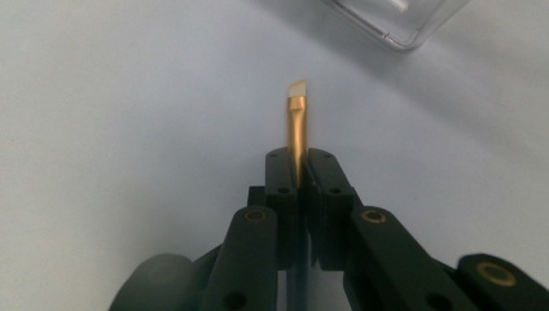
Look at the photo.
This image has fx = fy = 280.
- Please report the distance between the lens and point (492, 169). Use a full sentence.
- In camera coordinates, point (492, 169) has a depth of 11 centimetres.
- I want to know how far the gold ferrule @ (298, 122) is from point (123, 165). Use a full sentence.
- A string stretched from the gold ferrule @ (298, 122) to point (123, 165) would measure 7 centimetres.
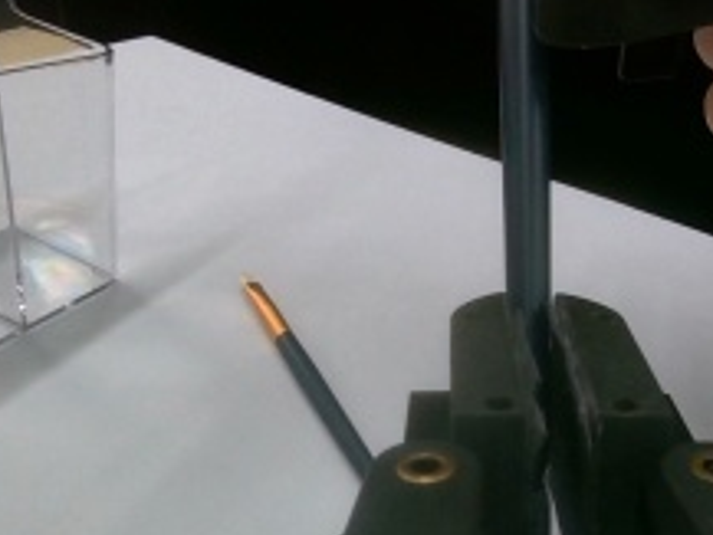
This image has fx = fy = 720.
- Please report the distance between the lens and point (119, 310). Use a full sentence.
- In camera coordinates, point (119, 310) has a depth of 27 centimetres.
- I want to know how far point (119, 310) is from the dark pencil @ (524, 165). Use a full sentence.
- A string stretched from point (119, 310) to the dark pencil @ (524, 165) would measure 20 centimetres.
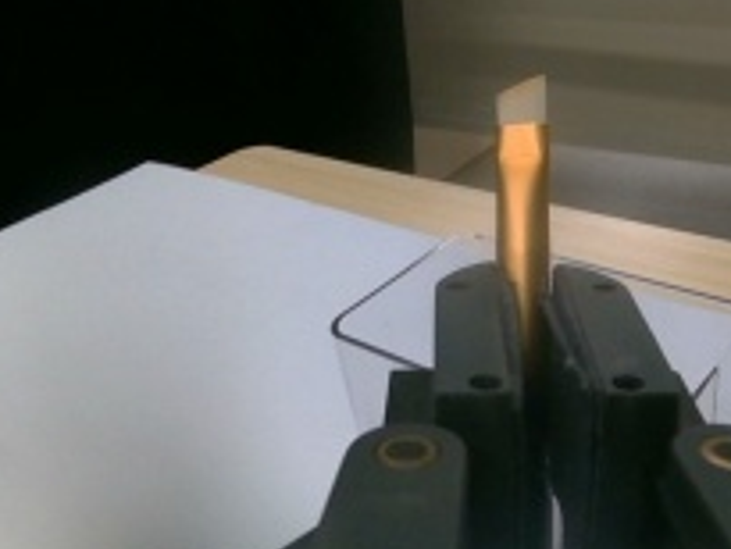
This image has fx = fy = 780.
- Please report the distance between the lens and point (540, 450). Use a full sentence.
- In camera coordinates, point (540, 450) has a depth of 9 centimetres.
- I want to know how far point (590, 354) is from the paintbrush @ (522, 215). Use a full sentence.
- A string stretched from point (590, 354) to the paintbrush @ (522, 215) would measure 2 centimetres.
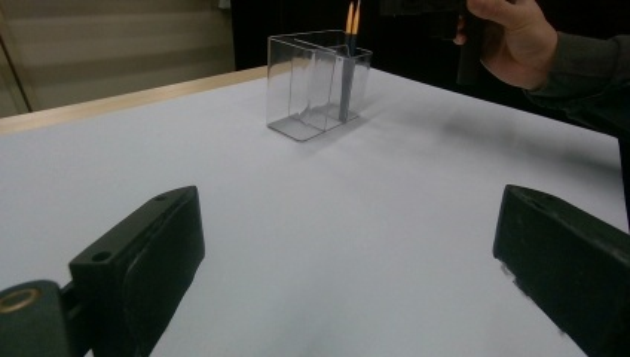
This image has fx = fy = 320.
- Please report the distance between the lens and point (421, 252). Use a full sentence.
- In camera coordinates, point (421, 252) has a depth of 24 centimetres.
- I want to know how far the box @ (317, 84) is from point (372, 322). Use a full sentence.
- A string stretched from the box @ (317, 84) to point (372, 322) would measure 24 centimetres.
